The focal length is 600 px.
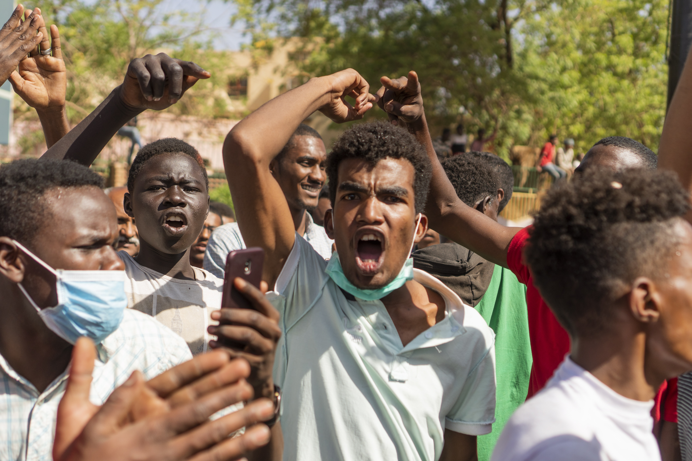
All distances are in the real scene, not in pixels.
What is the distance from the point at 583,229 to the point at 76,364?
55.1 inches

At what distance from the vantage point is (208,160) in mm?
21109

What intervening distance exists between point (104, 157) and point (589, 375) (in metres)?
23.0

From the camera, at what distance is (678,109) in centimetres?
214

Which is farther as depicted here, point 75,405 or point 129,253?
point 129,253

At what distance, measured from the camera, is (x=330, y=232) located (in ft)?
8.63

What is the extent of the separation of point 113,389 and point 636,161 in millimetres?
2724

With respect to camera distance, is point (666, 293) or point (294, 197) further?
point (294, 197)

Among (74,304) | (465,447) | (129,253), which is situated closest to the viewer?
(74,304)

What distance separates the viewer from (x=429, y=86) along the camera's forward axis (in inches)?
780

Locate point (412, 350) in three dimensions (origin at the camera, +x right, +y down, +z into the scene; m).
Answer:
(0.26, 0.46, 2.35)

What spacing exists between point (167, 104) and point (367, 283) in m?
1.25

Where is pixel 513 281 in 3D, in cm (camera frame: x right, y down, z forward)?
(101, 31, 362)

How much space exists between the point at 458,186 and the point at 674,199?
7.71 ft

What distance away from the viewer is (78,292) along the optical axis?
1982 millimetres

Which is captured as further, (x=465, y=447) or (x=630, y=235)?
(x=465, y=447)

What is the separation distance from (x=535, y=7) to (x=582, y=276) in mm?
20656

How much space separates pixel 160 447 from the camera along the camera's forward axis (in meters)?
1.45

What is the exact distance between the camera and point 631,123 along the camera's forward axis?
2359cm

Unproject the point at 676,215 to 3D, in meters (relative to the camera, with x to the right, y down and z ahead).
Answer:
(0.94, -0.04, 1.73)

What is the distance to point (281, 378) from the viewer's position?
7.73ft

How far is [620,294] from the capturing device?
1664mm

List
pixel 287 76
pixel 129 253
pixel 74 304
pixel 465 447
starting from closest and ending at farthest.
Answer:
pixel 74 304 < pixel 465 447 < pixel 129 253 < pixel 287 76
